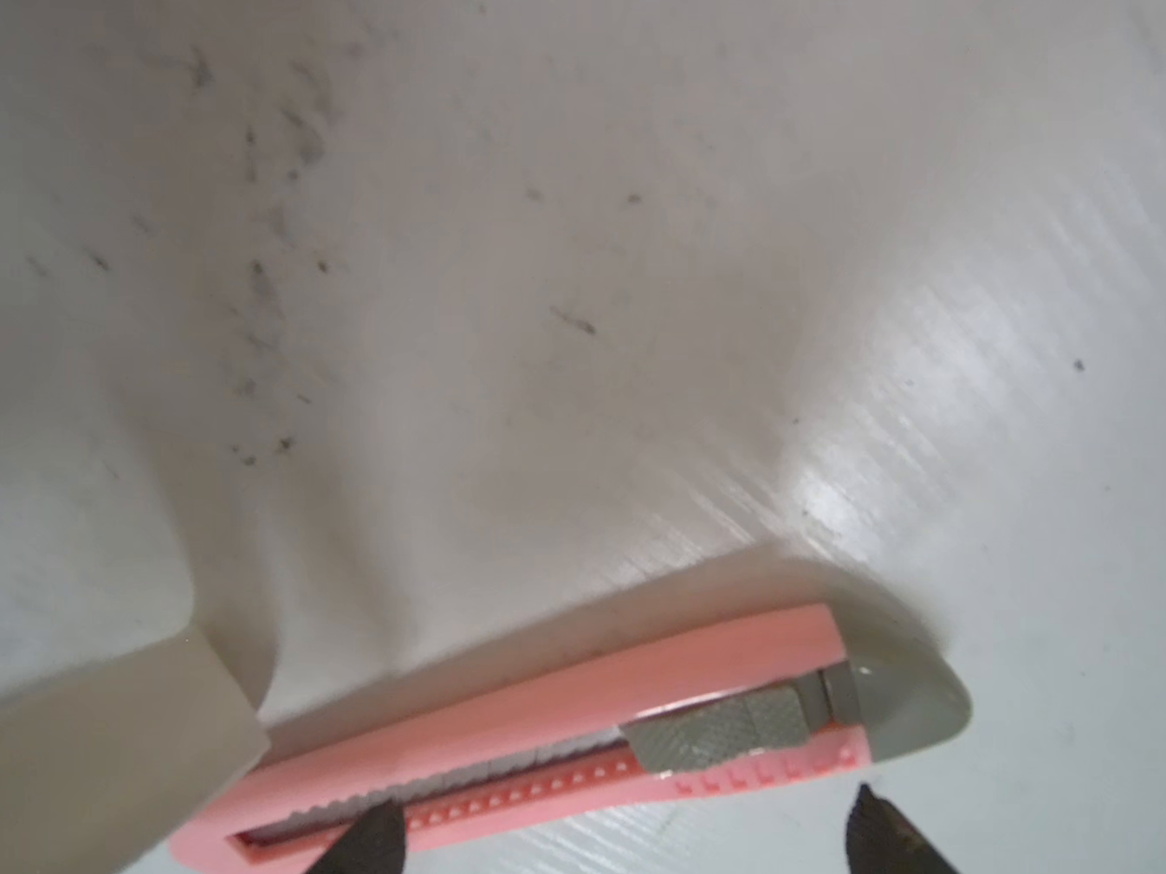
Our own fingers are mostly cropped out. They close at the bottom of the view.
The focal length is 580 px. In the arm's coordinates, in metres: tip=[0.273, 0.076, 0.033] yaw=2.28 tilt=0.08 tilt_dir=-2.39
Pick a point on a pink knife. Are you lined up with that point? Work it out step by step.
Pink knife: at (538, 747)
Spot straight below the gripper: (619, 777)
Gap right in the image ≈ -0.015 m
Gap up in the image ≈ 0.002 m
Image right, in the arm's axes = (cos(yaw), sin(yaw)) = (cos(2.28), sin(2.28)) = (-0.651, 0.759)
Image up, in the arm's axes = (-sin(yaw), cos(yaw)) = (-0.759, -0.651)
Move = gap right * image right + gap up * image up = -0.015 * (-0.651, 0.759) + 0.002 * (-0.759, -0.651) = (0.008, -0.013) m
Target = tip + move = (0.273, 0.076) + (0.008, -0.013) = (0.281, 0.063) m
Length of the move = sqrt(0.008^2 + (-0.013)^2) = 0.015 m
Lined up (within 0.02 m)? 0.015 < 0.02, so yes
